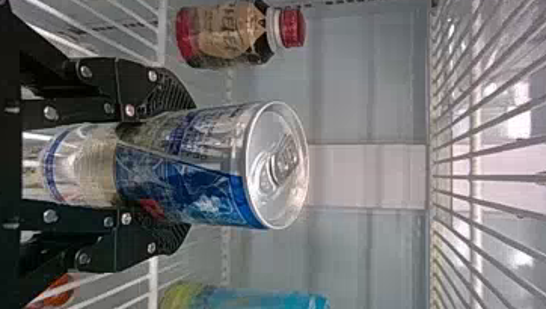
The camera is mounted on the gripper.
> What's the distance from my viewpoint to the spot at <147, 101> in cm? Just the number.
15.6
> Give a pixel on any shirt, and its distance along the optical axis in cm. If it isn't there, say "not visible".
not visible
